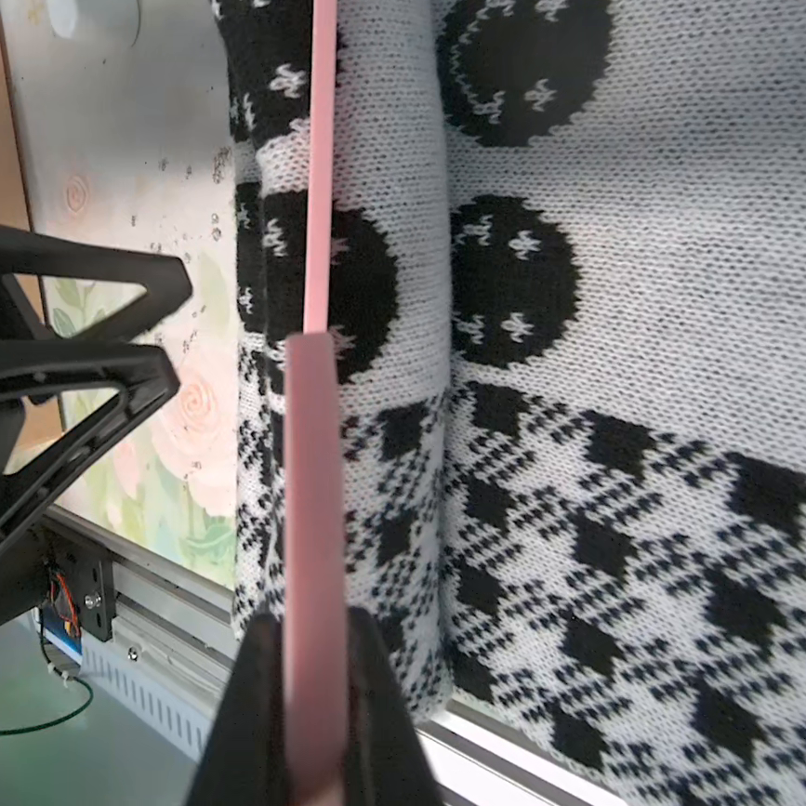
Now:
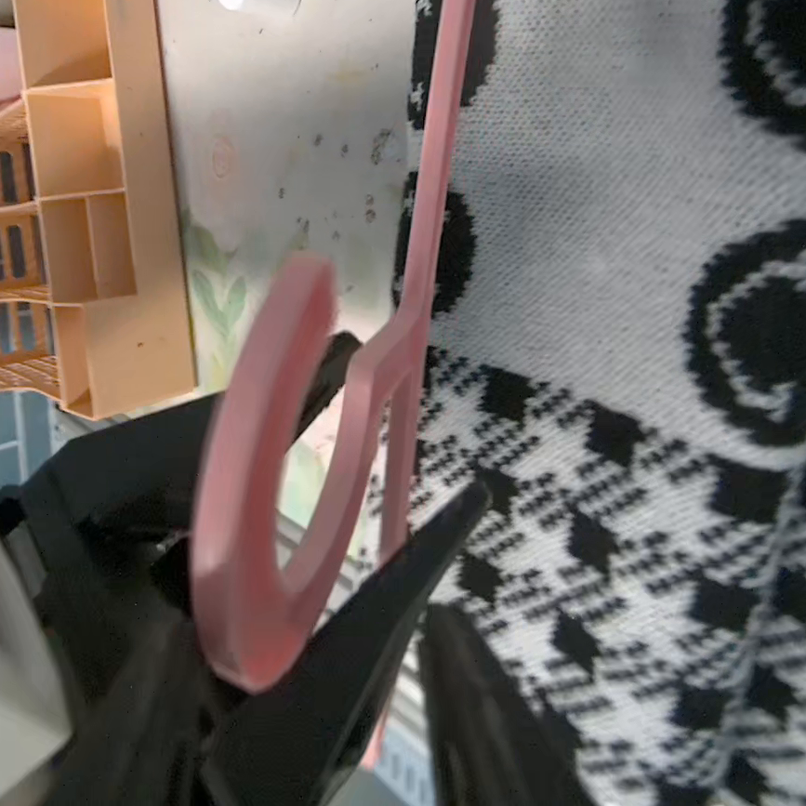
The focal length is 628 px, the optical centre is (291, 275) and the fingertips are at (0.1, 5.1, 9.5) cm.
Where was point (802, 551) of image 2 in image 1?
[606, 504]
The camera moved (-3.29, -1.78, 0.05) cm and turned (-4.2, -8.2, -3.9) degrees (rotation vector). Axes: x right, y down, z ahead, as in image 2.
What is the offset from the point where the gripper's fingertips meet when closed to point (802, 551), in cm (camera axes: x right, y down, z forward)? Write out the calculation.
Match in image 1: (606, 504)
Lens distortion: small
Without the rotation = (606, 504) rotated by (4.2, 8.2, 3.9) degrees = (701, 495)
Parallax in x = 701 - 802 = -101 px
Pixels from centre = 701 - 291 = 410 px
Depth = (focal length * move right - pixels from centre * move ahead) / parallax = (628 * (-3.29) - 410 * 0.05) / (-101) = (-2066.12 - 20.5) / (-101) = -2086.62 / (-101) = 20.7 cm
Right of the camera ≈ 16.9 cm
Down from the camera ≈ 8.5 cm
Offset = (right, down, depth) - fingertips = (16.9, 8.5, 20.7) - (0.1, 5.1, 9.5) = (16.8, 3.4, 11.2) cm
Between the fingers? no
